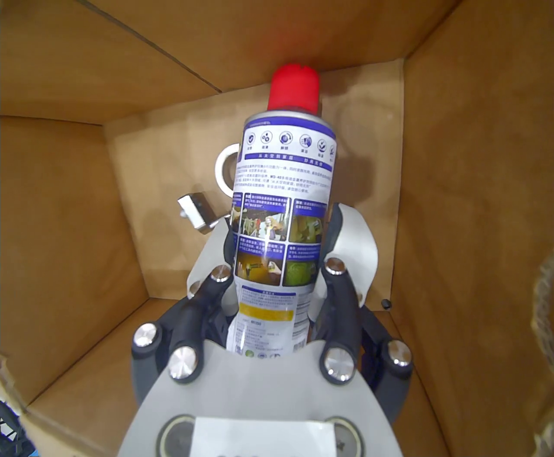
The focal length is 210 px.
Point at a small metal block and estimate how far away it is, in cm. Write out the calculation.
Position in the image: (195, 213)
Edges: (188, 218), (210, 205)
Size in pixels = sqrt((210 - 188)^2 + (218 - 205)^2) = 26 px
Actual size: about 2.5 cm
Distance = focal length * actual size / size in pixels = 210 * 2.5 / 26 = 20.2 cm
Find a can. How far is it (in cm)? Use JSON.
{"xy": [283, 173], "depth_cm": 10.6}
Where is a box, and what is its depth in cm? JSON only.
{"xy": [65, 207], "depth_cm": 17.7}
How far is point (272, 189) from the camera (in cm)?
10.7
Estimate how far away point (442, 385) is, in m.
0.111
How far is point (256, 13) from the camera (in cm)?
9.3
